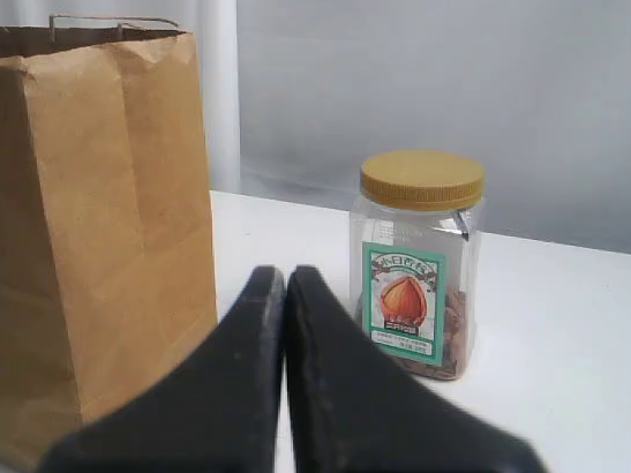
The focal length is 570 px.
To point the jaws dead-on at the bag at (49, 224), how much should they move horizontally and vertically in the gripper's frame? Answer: 11.6 cm left, then 5.1 cm down
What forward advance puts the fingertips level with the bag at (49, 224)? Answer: 16.6 cm
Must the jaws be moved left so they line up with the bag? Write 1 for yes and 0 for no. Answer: 1
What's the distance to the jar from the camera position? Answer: 42.2 cm
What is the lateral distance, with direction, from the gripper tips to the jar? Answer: 10.5 cm right
